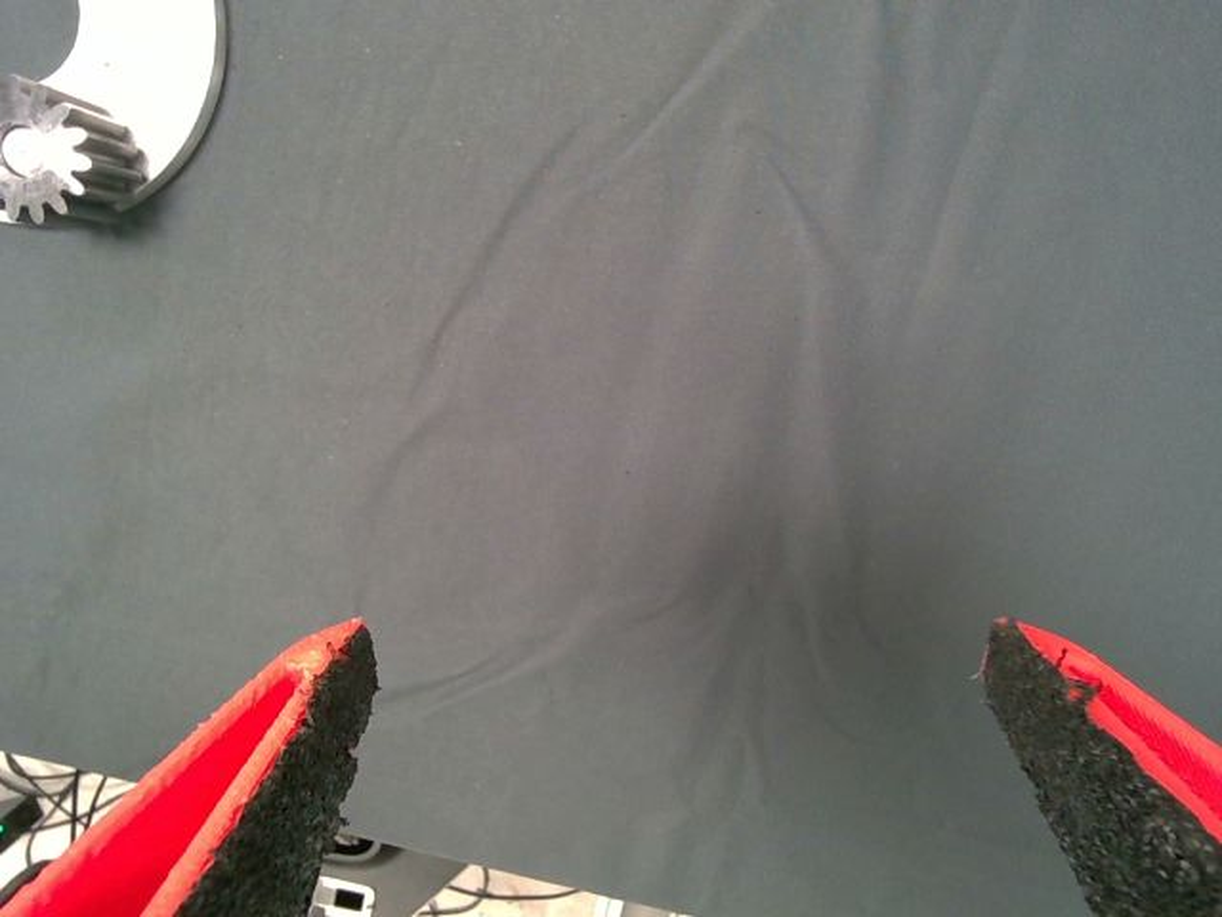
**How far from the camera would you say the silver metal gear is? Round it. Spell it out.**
Nine inches.

